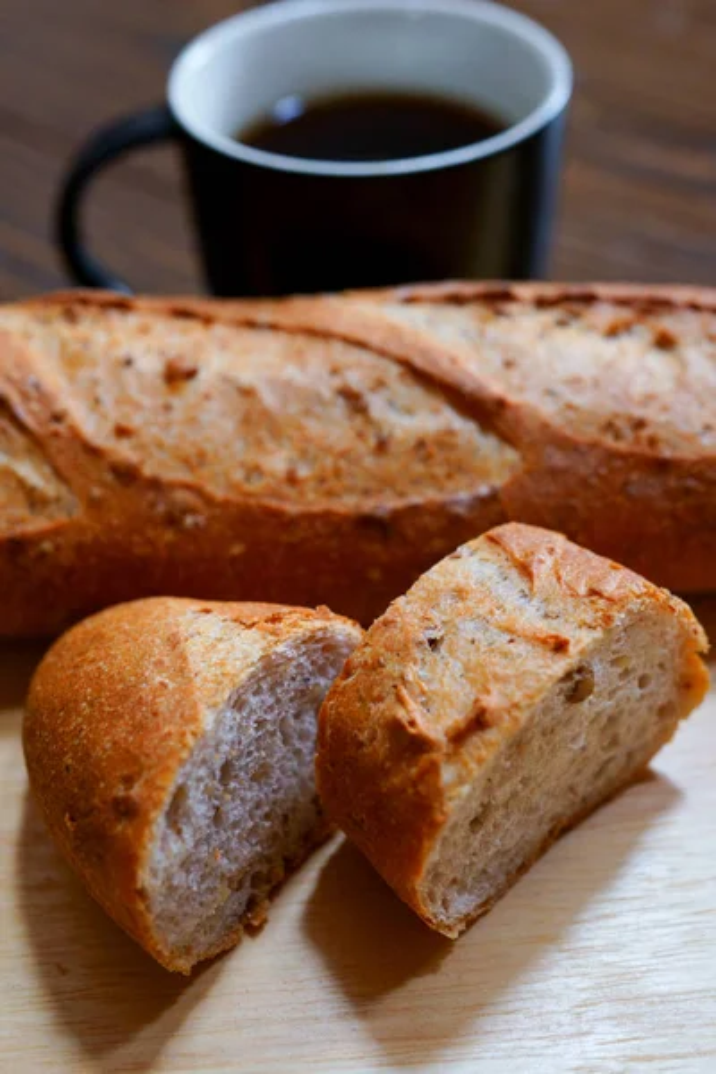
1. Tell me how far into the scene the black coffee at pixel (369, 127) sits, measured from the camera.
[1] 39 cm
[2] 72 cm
1
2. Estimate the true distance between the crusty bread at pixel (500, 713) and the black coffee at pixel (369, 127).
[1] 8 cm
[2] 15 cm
2
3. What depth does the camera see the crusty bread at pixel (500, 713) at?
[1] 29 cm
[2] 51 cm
1
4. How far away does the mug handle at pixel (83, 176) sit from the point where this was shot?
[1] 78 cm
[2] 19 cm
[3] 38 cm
3
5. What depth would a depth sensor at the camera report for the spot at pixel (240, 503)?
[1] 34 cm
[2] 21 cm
1
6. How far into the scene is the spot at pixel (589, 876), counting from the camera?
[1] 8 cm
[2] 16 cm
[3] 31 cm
3
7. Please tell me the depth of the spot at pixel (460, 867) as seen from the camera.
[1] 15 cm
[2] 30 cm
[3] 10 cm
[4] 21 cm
2
